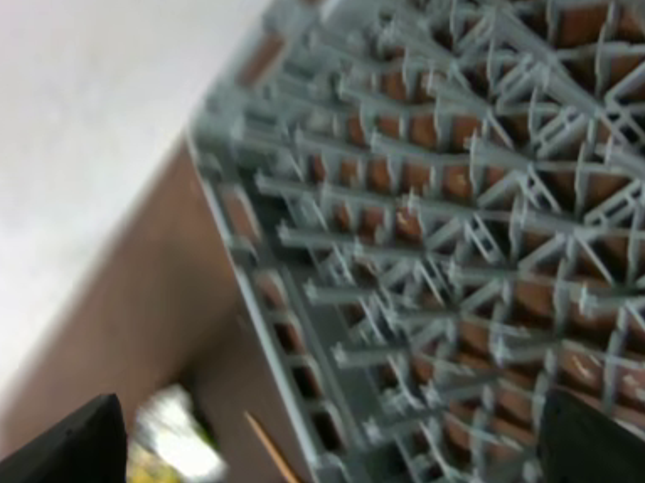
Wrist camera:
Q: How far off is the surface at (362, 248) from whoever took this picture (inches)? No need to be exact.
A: About 18 inches
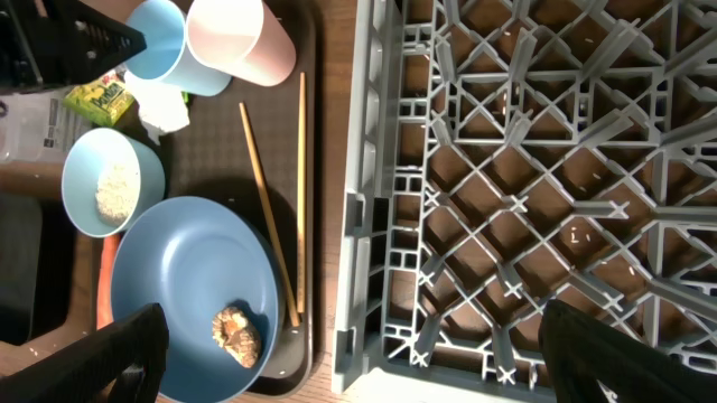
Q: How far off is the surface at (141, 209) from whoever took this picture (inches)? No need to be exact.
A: About 15 inches
